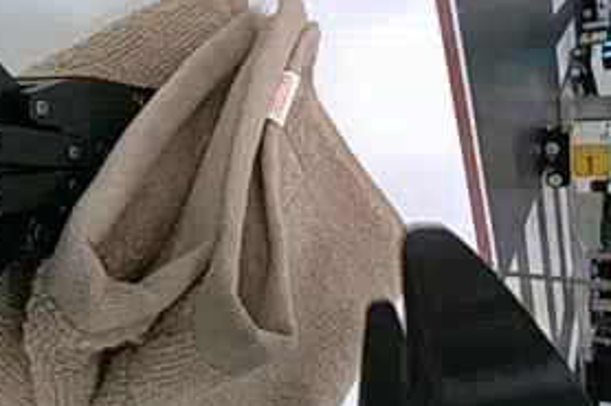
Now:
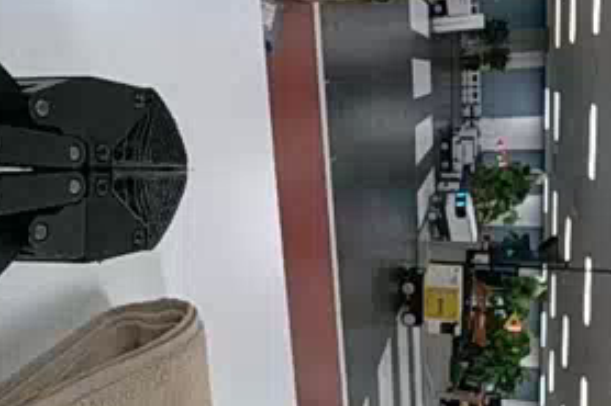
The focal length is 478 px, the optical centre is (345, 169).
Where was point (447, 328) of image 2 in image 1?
[598, 186]
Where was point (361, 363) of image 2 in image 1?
[507, 222]
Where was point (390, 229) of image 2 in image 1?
[528, 88]
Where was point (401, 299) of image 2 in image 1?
[545, 160]
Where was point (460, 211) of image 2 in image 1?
[609, 62]
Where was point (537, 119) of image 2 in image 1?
out of view
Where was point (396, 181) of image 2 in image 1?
[530, 39]
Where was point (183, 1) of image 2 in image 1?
out of view
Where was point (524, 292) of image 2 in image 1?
out of view
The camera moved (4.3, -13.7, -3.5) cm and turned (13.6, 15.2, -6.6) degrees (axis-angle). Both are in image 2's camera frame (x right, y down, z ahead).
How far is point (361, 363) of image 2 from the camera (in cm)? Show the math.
Match in image 1: (507, 222)
Lens distortion: small
Corrected for the turn = (507, 222) rotated by (-13.6, -15.2, 6.6) degrees = (366, 348)
Parallax in y = 348 − 363 = -15 px
Pixels from centre = 348 − 169 = 179 px
Depth = (focal length × move down − pixels from centre × move ahead) ÷ parallax = (478 × (-13.7) − 179 × (-3.5)) ÷ (-15) = (-6548.6 − (-626.5)) ÷ (-15) = -5922.1 ÷ (-15) = 394.8 cm
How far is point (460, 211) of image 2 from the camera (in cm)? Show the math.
Match in image 1: (609, 62)
Lens distortion: small
Corrected for the turn = (609, 62) rotated by (-13.6, -15.2, 6.6) degrees = (462, 203)
Parallax in y = 203 − 211 = -8 px, too small to triangulate
Depth by eye ≈ 725.6 cm
